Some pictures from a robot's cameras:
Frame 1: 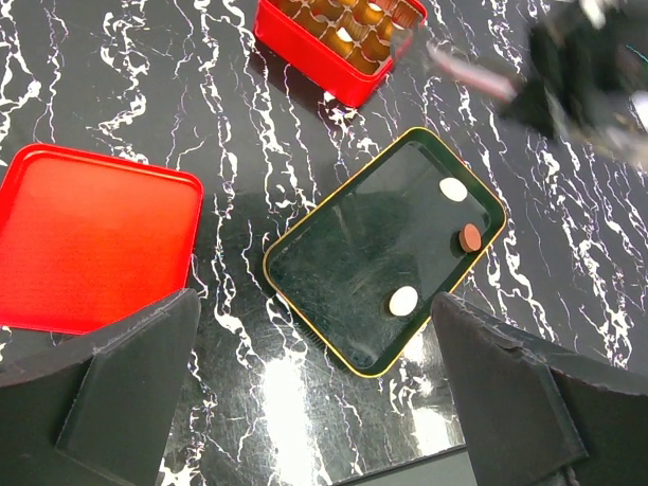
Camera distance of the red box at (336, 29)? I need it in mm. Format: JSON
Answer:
{"value_mm": 552}
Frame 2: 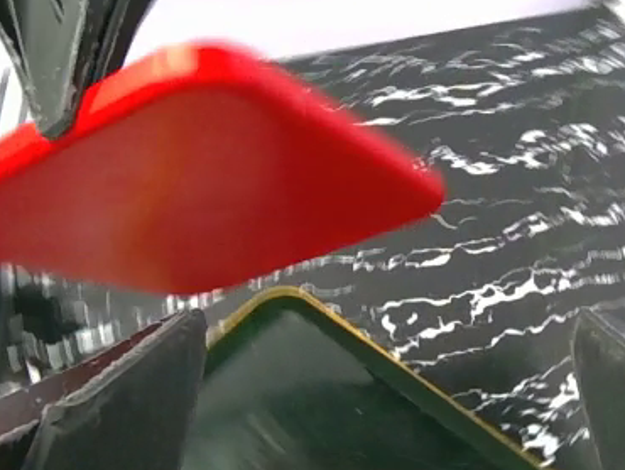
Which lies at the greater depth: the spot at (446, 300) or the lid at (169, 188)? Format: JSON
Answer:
{"value": "spot at (446, 300)"}
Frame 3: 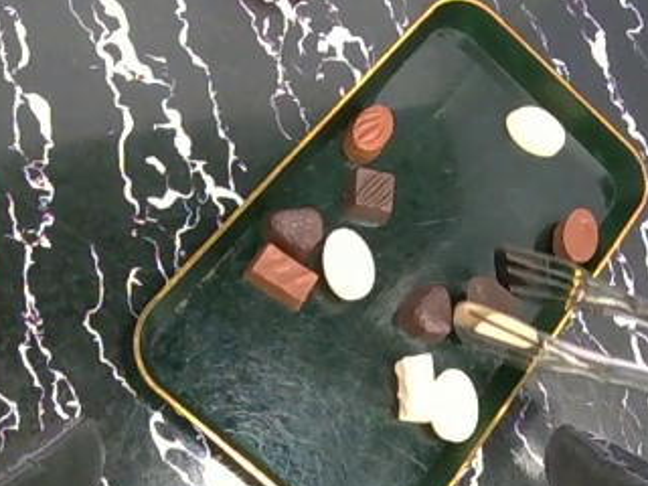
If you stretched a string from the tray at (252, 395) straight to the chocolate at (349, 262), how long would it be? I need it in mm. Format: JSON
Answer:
{"value_mm": 90}
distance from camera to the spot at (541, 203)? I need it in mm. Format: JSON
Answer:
{"value_mm": 503}
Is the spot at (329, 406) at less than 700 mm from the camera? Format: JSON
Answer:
{"value": true}
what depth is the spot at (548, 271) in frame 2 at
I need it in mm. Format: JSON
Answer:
{"value_mm": 549}
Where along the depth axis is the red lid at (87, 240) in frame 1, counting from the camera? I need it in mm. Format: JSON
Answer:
{"value_mm": 411}
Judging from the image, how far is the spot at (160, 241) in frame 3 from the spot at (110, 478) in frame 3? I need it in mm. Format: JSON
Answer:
{"value_mm": 127}
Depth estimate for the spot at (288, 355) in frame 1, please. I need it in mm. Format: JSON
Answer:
{"value_mm": 434}
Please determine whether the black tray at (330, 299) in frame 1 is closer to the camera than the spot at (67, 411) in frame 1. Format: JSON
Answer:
{"value": false}
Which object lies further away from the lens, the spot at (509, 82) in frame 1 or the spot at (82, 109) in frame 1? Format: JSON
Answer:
{"value": "spot at (82, 109) in frame 1"}
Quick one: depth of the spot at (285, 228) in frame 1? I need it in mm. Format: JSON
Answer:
{"value_mm": 481}
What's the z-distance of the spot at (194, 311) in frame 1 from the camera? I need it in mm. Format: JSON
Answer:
{"value_mm": 146}
